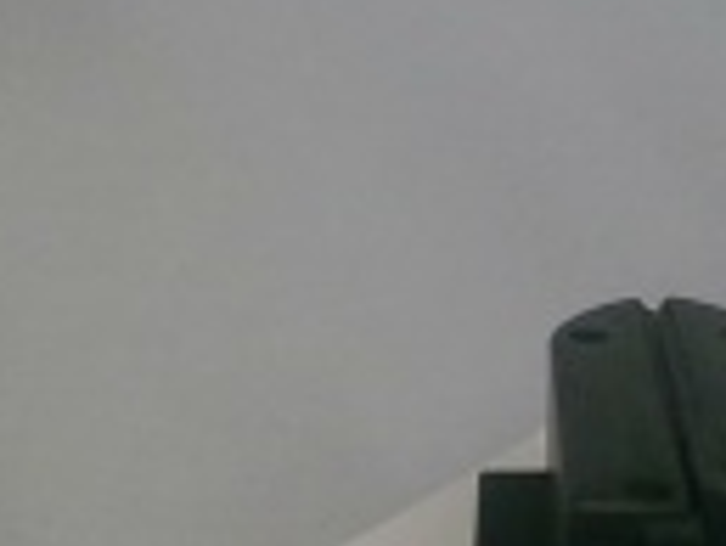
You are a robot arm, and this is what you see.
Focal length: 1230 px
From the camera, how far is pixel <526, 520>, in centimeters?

8.4 cm.

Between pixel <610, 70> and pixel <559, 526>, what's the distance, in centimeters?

12.8 cm.

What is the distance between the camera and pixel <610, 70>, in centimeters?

19.2 cm.

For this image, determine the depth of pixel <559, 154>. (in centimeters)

18.6 cm.

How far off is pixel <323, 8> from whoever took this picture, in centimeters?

20.8 cm.

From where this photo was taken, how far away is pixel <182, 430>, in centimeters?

17.4 cm.

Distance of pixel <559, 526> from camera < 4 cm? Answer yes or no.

No.

